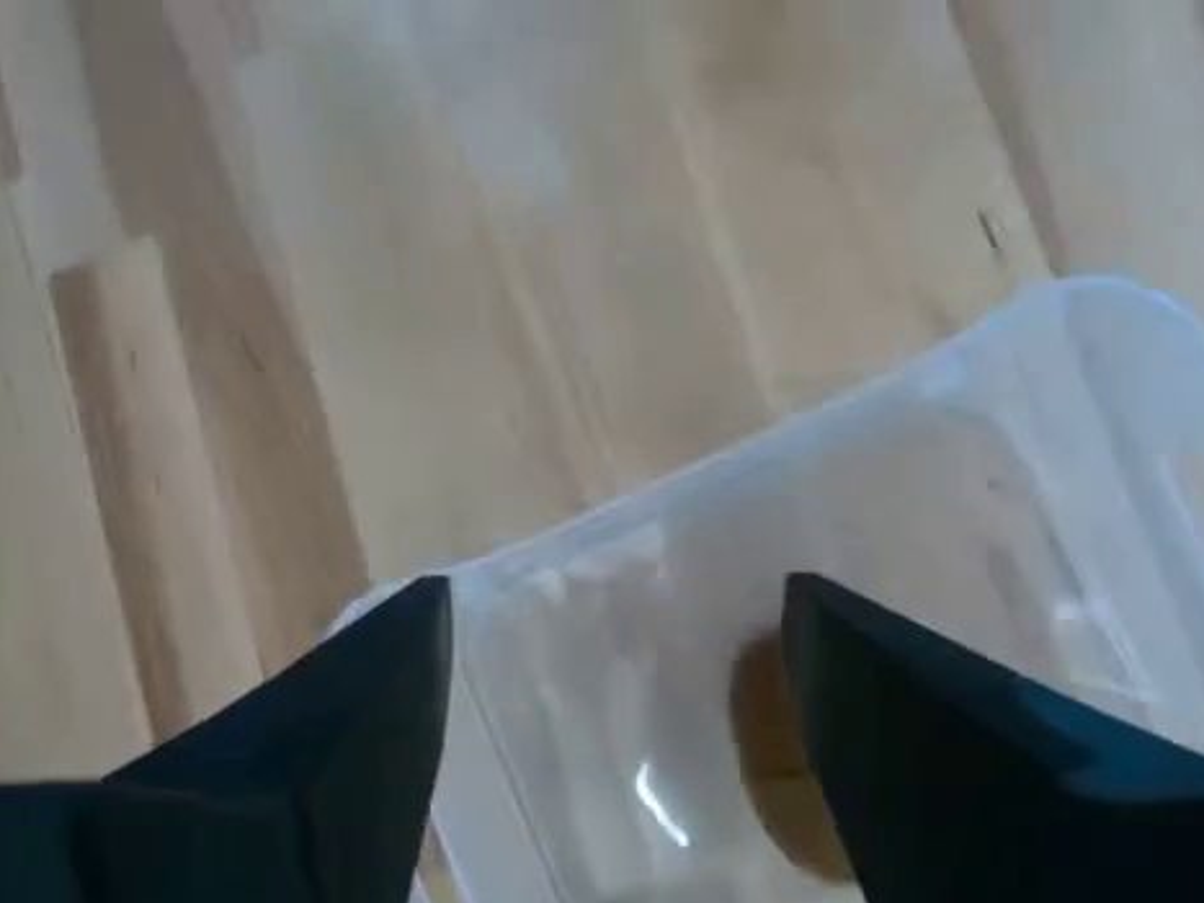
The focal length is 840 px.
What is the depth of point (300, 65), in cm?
29.3
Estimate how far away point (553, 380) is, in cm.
26.8
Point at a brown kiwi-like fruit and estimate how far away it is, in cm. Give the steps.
Pixel: (782, 785)
Endpoints: (743, 652), (813, 873)
Span in the image = √((813 − 743)² + (873 − 652)²) = 232 px
True span ≈ 6.7 cm
Distance = focal length × true span / span in the image = 840 × 6.7 / 232 = 24.3 cm
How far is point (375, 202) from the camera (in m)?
0.283
